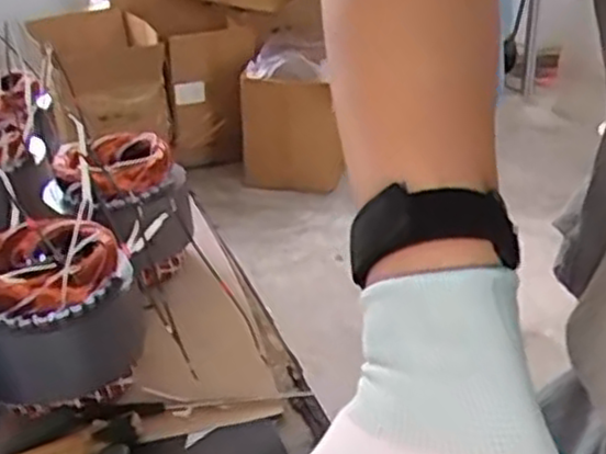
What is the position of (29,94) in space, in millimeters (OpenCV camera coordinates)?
(-400, -193, 1163)

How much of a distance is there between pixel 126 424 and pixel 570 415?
40.1 cm

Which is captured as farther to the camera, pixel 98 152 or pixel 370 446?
pixel 98 152

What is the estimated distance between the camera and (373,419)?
28.6 cm

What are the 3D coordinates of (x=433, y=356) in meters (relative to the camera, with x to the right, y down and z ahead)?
(0.047, 0.047, 0.283)

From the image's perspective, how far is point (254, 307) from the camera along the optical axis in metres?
0.851

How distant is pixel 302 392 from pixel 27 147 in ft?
1.712

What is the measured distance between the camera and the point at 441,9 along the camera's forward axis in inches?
13.94

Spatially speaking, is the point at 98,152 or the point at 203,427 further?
the point at 98,152

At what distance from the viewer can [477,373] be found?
28.1 cm

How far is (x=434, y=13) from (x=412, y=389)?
17.2 cm

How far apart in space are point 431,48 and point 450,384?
0.513 feet

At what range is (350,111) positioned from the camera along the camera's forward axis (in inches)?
13.74

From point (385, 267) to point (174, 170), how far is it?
24.20 inches

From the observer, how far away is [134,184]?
33.81 inches

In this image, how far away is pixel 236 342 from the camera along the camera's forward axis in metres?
0.973

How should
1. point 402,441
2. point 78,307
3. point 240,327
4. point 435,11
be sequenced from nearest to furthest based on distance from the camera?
point 402,441, point 435,11, point 78,307, point 240,327

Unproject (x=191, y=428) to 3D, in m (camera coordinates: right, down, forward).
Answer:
(-0.096, 0.174, 0.685)

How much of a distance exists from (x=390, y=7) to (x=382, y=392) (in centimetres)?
17.2

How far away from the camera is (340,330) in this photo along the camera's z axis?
2192 millimetres

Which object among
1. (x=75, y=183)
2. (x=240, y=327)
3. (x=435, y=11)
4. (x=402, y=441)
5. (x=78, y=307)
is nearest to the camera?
(x=402, y=441)

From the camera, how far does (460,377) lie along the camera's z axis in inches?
11.00

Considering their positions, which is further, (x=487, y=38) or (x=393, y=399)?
(x=487, y=38)
